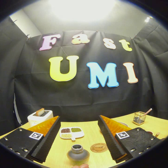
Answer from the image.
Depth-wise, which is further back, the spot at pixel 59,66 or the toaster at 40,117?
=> spot at pixel 59,66
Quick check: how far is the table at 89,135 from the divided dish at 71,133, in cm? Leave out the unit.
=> 11.3
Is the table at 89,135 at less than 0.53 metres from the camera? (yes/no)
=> Yes
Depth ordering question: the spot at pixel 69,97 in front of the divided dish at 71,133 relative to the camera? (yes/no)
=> No
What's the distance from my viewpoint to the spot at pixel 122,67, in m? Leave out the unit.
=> 0.781
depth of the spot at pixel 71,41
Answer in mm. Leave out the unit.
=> 774
